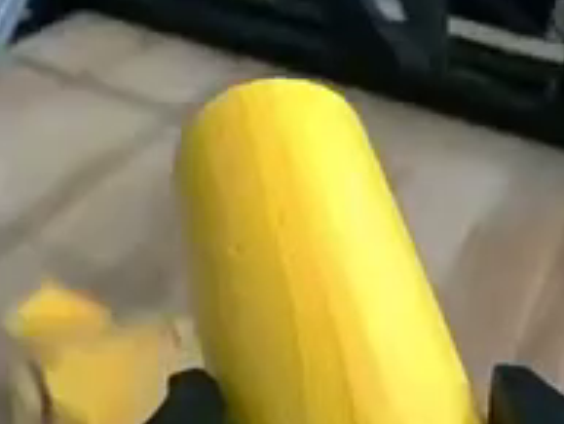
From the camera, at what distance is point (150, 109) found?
1.859 ft

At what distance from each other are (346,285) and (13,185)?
1.302ft

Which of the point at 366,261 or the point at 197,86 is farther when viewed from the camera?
the point at 197,86

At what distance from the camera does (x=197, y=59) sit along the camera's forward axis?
0.64 meters

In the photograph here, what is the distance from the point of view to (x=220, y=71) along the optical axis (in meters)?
0.63

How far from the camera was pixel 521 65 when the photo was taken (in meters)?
0.65

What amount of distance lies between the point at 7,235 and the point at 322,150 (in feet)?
1.12

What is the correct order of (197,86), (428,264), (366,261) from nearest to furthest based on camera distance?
(366,261) < (428,264) < (197,86)

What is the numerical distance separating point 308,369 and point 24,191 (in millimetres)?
397

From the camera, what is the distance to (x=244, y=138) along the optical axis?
0.383 ft

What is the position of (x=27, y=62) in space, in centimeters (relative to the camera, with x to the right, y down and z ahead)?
(-16.3, -9.5, 60.3)

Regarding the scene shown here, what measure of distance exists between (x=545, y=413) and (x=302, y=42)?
1.853 feet

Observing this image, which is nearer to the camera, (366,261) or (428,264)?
(366,261)

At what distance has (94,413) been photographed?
298 millimetres

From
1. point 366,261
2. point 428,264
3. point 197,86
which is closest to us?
point 366,261

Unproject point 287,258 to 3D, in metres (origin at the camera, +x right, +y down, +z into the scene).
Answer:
(0.000, 0.005, 0.101)

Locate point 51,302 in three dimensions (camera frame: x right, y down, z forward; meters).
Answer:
(-0.084, 0.033, 0.340)

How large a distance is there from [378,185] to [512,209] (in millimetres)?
416

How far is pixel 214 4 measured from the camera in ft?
2.25

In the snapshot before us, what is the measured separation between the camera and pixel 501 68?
2.094 feet

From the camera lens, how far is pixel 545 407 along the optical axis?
3.63 inches
